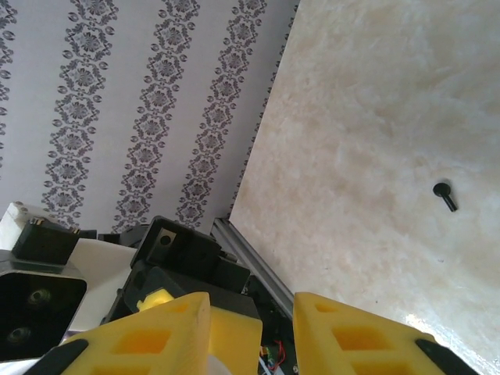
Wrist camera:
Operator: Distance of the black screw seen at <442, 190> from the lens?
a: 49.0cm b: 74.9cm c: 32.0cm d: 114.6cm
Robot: c
